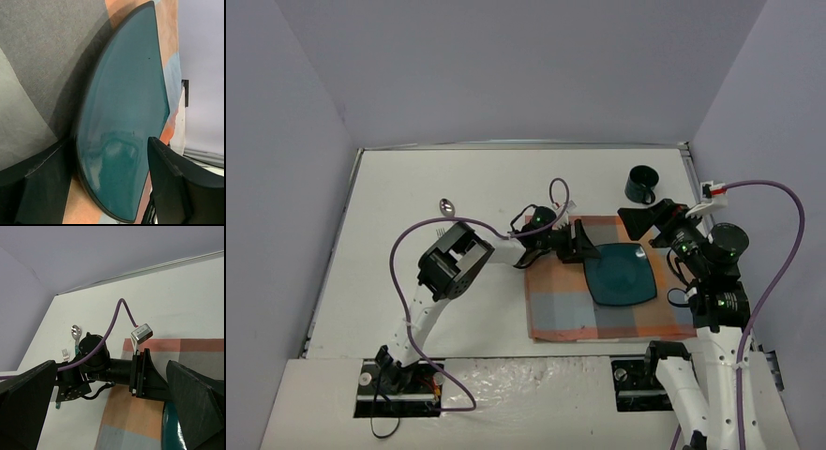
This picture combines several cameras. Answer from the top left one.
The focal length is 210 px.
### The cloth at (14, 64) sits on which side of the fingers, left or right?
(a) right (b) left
b

